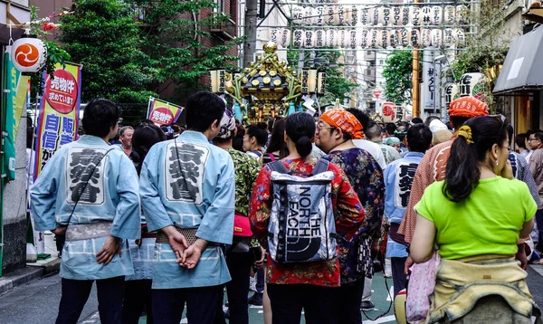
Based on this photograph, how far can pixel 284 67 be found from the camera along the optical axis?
20.7m

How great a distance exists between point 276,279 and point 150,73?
18.6 meters

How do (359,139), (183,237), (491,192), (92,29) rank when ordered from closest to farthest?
(491,192), (183,237), (359,139), (92,29)

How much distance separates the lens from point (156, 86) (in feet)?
90.0

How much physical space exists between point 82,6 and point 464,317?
16588 mm

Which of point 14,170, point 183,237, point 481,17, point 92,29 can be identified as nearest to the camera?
point 183,237

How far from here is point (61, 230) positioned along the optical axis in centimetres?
554

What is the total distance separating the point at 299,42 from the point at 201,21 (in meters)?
8.83

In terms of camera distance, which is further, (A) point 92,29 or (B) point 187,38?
(B) point 187,38

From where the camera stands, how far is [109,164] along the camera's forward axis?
554 centimetres

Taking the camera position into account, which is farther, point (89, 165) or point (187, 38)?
point (187, 38)

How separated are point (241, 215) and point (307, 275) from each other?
63.7 inches

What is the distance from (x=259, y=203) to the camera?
5.21 metres

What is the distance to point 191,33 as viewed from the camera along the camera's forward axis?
25.8 m

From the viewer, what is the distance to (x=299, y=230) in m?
5.04

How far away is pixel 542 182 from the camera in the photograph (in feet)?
43.0

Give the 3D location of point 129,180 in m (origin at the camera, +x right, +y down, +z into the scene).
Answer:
(-1.00, 0.13, 5.54)

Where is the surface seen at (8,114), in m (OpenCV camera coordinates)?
(-3.35, -0.61, 10.06)

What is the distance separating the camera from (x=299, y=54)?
1700 inches

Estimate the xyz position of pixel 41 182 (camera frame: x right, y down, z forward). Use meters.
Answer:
(-1.64, 0.14, 5.61)

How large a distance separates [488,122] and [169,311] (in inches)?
93.9

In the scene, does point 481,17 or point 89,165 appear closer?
point 89,165

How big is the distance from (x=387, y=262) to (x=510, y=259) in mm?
5679
